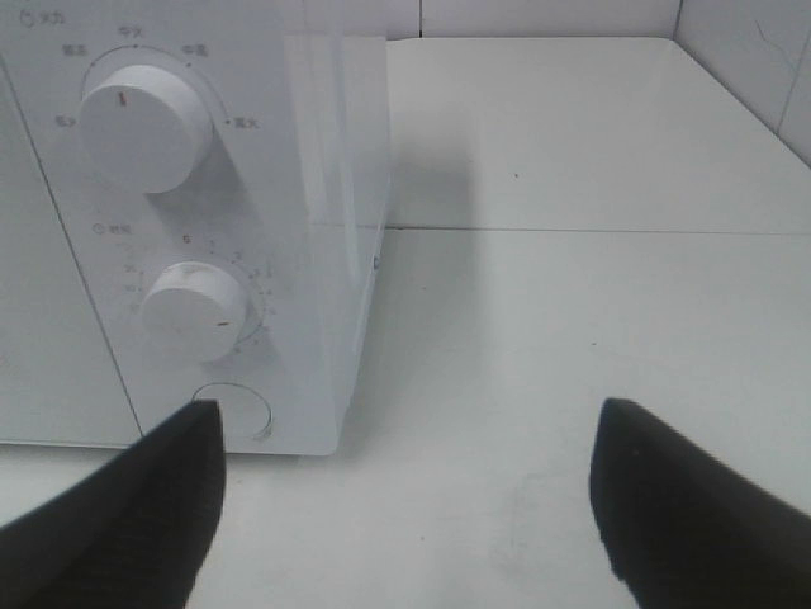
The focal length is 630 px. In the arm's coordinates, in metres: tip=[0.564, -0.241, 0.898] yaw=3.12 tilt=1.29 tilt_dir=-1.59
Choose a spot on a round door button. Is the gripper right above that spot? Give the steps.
Round door button: pixel (235, 407)
Going straight down, the gripper lands: below the image
Gap right in the image ≈ -0.074 m
Gap up in the image ≈ 0.119 m
Image right, in the arm's axes = (cos(yaw), sin(yaw)) = (cos(3.12), sin(3.12)) = (-1.000, 0.022)
Image up, in the arm's axes = (-sin(yaw), cos(yaw)) = (-0.022, -1.000)
Move = gap right × image right + gap up × image up = -0.074 × (-1.000, 0.022) + 0.119 × (-0.022, -1.000) = (0.071, -0.121) m
New position = tip + move = (0.564, -0.241) + (0.071, -0.121) = (0.635, -0.362) m
Length of the move = √(0.071² + (-0.121)²) = 0.140 m
Lined up (within 0.02 m)? 0.140 ≥ 0.02, so no
